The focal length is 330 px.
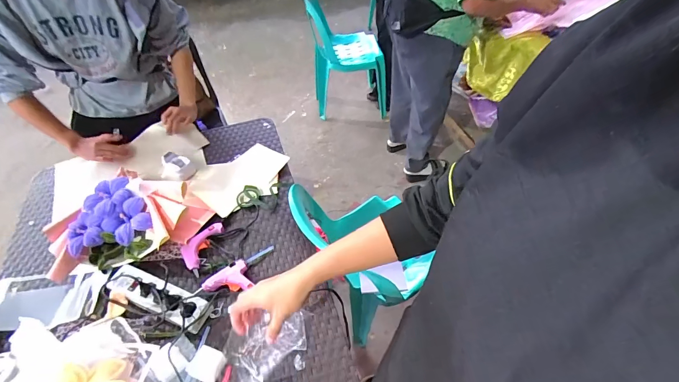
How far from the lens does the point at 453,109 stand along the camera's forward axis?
2405 mm

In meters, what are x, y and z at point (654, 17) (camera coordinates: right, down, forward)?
(0.163, -0.090, 0.173)

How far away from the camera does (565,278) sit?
18.6 centimetres

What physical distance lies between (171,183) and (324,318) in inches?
20.47

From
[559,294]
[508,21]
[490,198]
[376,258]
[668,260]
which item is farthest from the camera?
[508,21]

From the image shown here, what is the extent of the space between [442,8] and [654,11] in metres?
1.035

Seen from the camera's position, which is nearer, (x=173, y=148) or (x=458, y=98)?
(x=173, y=148)

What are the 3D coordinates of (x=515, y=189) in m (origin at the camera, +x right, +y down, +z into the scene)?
(0.119, -0.001, 0.224)

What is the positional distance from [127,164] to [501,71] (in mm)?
1430

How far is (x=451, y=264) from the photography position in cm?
25.2

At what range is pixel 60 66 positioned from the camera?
93.3 centimetres

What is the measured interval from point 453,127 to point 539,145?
191.4cm

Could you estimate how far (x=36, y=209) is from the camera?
36.49 inches

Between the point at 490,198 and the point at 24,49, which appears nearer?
the point at 490,198

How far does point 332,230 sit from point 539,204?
987 millimetres

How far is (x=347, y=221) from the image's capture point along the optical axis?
1.211m

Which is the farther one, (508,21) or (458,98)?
(458,98)

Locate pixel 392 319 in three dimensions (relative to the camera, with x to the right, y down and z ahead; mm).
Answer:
(214, 513, 1335)

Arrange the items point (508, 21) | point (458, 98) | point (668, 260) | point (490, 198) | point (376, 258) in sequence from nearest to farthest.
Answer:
point (668, 260)
point (490, 198)
point (376, 258)
point (508, 21)
point (458, 98)

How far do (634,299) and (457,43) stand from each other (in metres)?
1.203

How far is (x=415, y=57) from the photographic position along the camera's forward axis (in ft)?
4.213

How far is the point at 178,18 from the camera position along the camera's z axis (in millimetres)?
1063

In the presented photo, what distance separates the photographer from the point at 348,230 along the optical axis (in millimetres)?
1203
